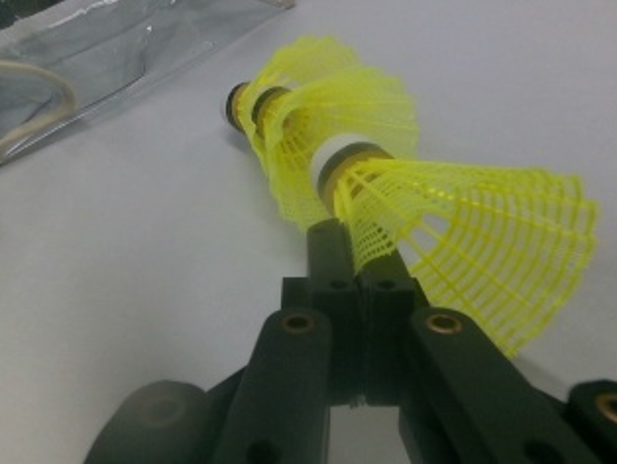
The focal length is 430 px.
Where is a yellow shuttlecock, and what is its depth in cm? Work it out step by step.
Pixel: (488, 227)
Endpoints: (324, 141), (575, 285)
Size in the image = sqrt((575 - 324)**2 + (285 - 141)**2) = 289 px
True size ~ 8.8 cm
Distance = focal length * true size / size in the image = 430 * 8.8 / 289 = 13.1 cm
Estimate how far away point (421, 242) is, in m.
0.142
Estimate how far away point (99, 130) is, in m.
0.268
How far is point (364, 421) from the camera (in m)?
0.129
